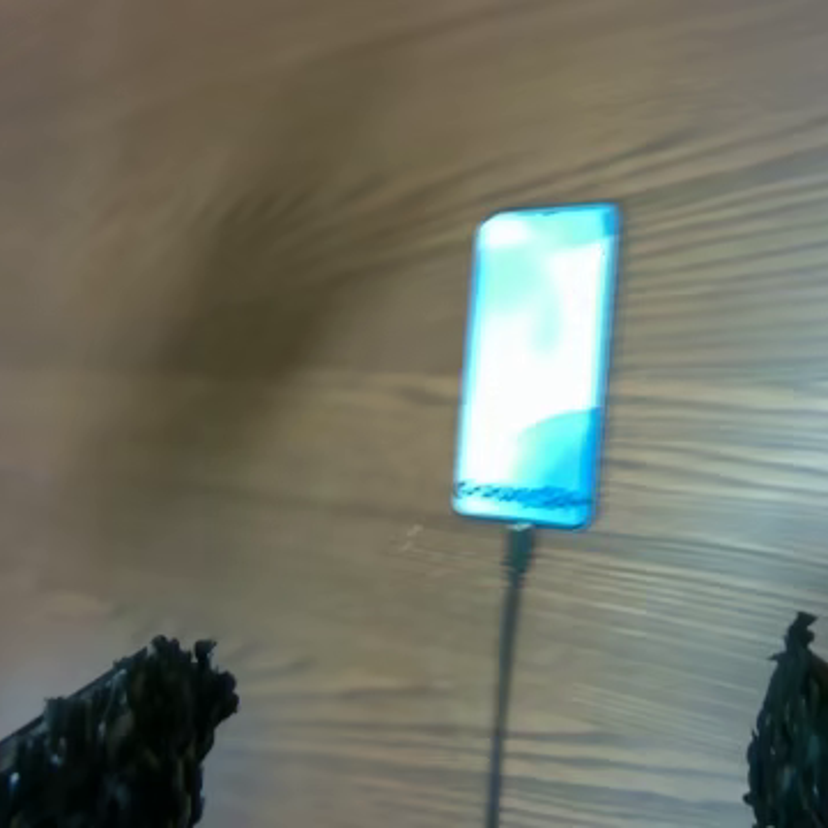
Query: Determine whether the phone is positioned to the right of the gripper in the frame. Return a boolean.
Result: True
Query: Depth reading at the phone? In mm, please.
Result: About 374 mm.
